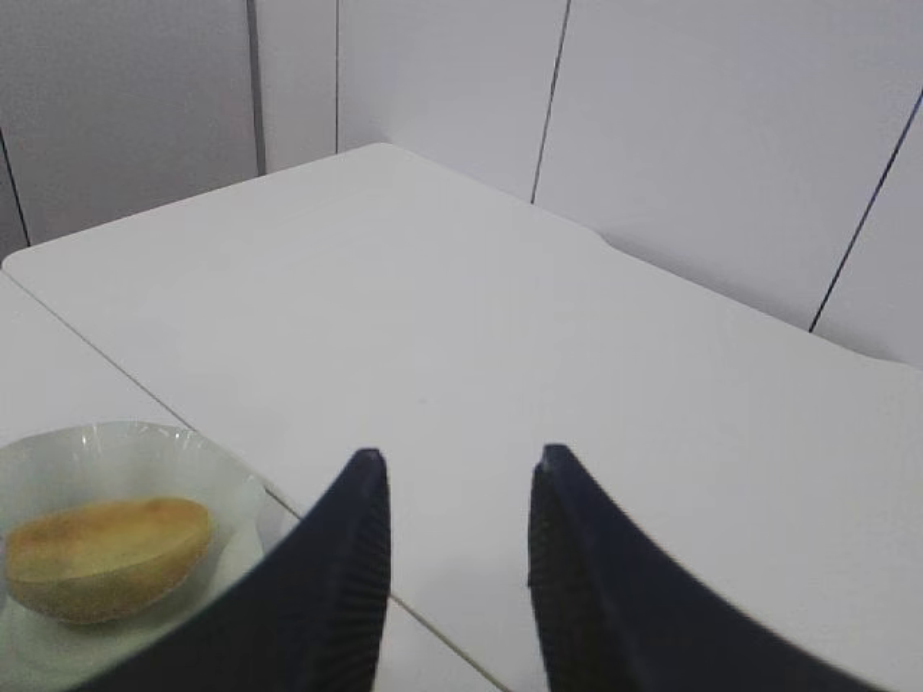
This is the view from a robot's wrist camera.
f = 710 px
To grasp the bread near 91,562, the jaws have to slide left.
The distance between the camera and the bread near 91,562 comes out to 41.1 centimetres.
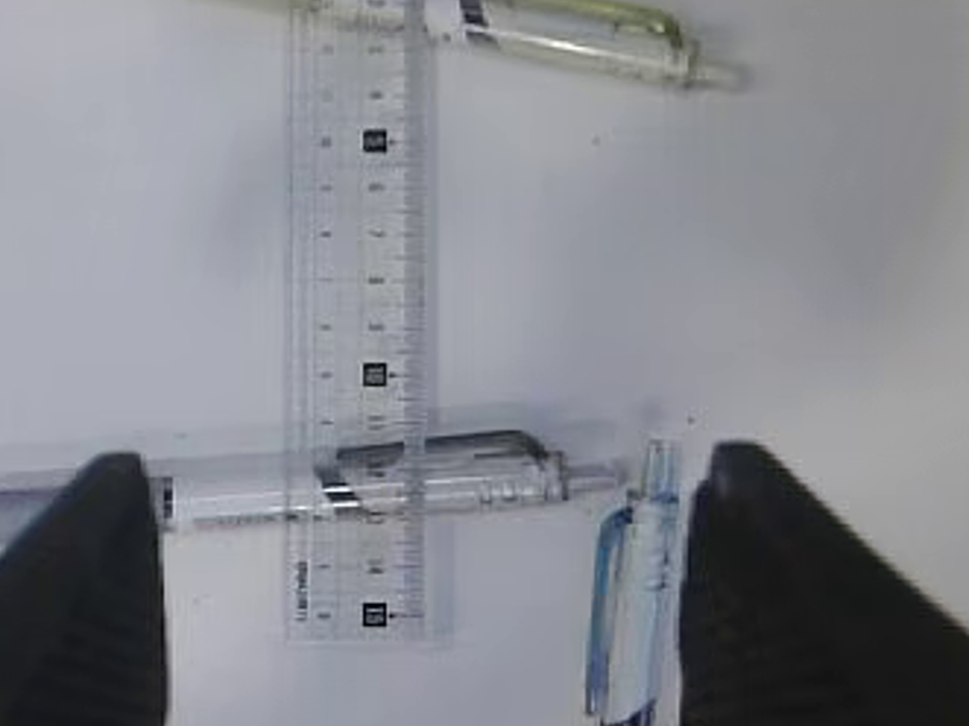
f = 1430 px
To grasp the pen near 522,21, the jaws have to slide right.
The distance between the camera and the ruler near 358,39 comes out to 31.7 centimetres.
